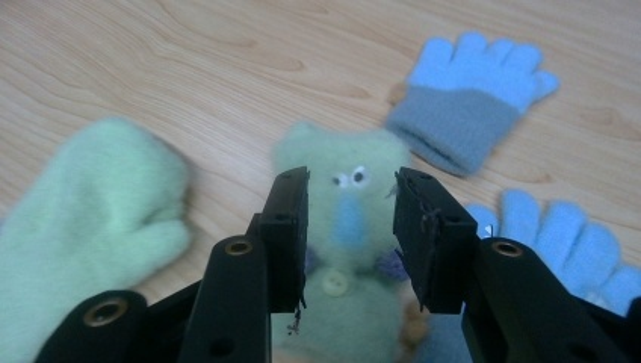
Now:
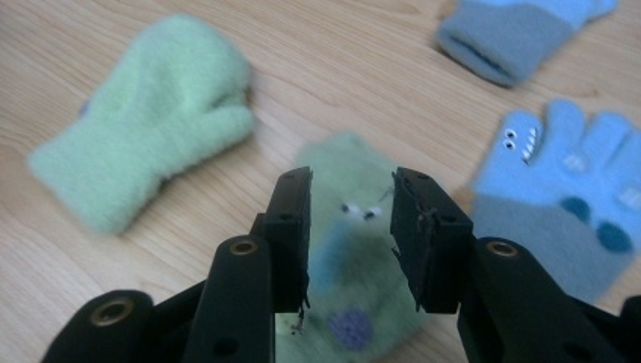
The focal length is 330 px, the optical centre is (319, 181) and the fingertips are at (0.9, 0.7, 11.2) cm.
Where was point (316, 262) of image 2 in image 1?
out of view
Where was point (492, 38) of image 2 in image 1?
[440, 130]
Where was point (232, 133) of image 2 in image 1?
[162, 255]
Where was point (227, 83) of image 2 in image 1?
[159, 198]
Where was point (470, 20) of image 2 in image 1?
[418, 110]
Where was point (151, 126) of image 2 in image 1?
[68, 255]
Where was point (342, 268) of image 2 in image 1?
out of view
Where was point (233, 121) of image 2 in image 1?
[164, 242]
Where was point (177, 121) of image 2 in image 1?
[101, 245]
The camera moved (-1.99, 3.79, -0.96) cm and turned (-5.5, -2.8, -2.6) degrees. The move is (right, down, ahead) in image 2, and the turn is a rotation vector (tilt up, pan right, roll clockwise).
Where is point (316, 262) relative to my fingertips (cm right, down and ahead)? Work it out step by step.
In image 1: out of view, so can't triangulate
Depth ≈ 10.3 cm
Right of the camera = (x − centre x) × depth / focal length = (316 − 319) × 10.3 / 330 = -0.1 cm
Down from the camera = (y − centre y) × depth / focal length = (262 − 181) × 10.3 / 330 = 2.5 cm
Offset = (right, down, depth) − fingertips = (-0.1, 2.5, 10.3) − (0.9, 0.7, 11.2) = (-1.0, 1.8, -0.9) cm
Would closing now pinch that exact spot? maybe
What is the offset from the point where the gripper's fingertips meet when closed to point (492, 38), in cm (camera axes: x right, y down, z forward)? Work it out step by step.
In image 1: (440, 130)
Lens distortion: small
Corrected for the turn = (440, 130) rotated by (5.5, 2.8, 2.6) degrees = (464, 102)
Disparity in y = 102 − 38 = 64 px
Pixels from centre = 102 − 181 = -79 px
Depth = (focal length × move down − pixels from centre × move ahead) / disparity = (330 × 3.79 − (-79) × (-0.96)) / 64 = (1250.7 − 75.84) / 64 = 1174.86 / 64 = 18.4 cm
Right of the camera = (x − centre x) × depth / focal length = (492 − 319) × 18.4 / 330 = 9.6 cm
Down from the camera = (y − centre y) × depth / focal length = (38 − 181) × 18.4 / 330 = -8.0 cm
Offset = (right, down, depth) − fingertips = (9.6, -8.0, 18.4) − (0.9, 0.7, 11.2) = (8.7, -8.7, 7.2) cm
Would closing now pinch that exact spot? no
